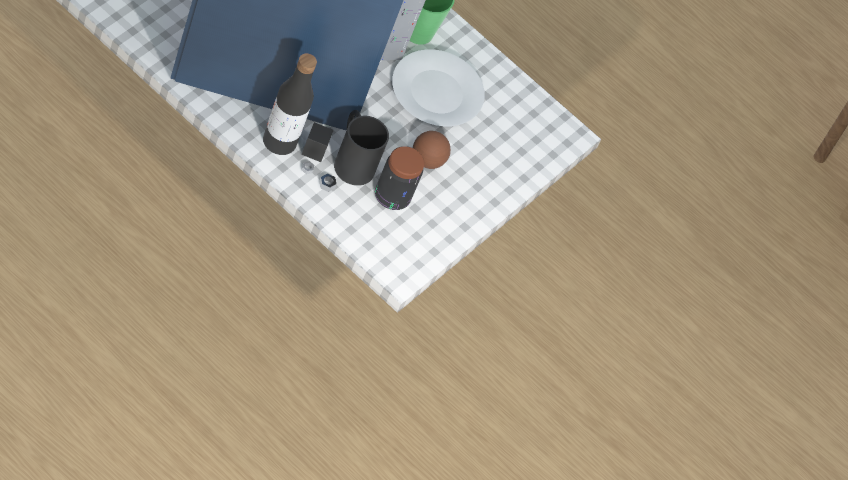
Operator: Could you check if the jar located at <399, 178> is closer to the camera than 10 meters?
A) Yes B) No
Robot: A
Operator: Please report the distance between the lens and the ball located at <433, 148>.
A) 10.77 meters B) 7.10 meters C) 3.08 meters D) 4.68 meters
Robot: D
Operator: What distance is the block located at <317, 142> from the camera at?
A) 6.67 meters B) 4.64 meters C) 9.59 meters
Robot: B
